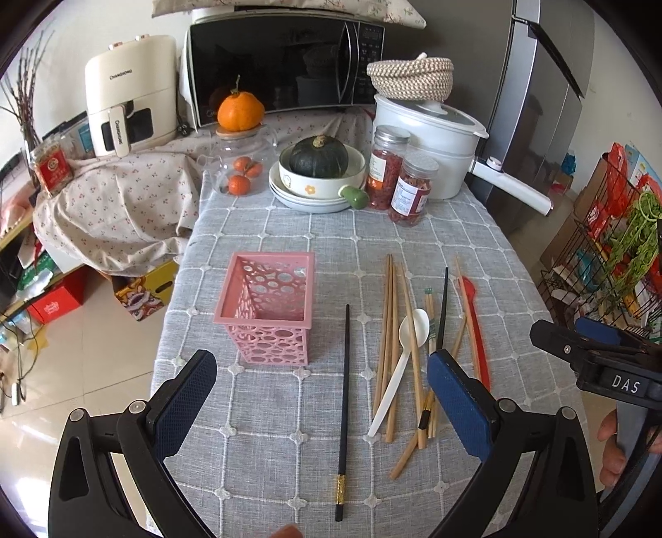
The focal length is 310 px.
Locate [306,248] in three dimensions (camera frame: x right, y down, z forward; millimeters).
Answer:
(-25, -46, 373)

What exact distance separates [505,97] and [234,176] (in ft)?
2.123

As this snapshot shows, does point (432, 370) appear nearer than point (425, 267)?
Yes

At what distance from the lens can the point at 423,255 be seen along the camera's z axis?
1.244 feet

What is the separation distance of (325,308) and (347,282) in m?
0.051

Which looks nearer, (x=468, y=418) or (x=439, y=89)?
(x=468, y=418)

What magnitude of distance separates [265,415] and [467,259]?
38.0 centimetres

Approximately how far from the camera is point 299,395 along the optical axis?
0.794 ft

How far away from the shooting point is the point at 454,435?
211 mm

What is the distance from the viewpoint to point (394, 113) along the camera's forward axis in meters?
0.364

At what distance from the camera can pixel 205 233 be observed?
380 mm

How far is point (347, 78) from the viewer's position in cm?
46.8

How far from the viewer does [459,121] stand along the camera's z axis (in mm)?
364

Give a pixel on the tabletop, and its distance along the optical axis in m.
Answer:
[265,418], 0.224 m

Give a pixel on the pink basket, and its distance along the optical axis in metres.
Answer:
[268,307], 0.291 metres

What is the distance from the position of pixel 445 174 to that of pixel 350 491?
508 millimetres

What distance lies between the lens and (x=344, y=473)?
18.8 cm

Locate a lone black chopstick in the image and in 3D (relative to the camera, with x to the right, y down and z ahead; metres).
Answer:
[344, 410], at (0.022, 0.132, 0.233)

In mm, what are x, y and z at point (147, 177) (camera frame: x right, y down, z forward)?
(-379, -220, 422)

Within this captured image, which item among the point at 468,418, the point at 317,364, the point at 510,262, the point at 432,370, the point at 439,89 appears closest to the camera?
the point at 468,418
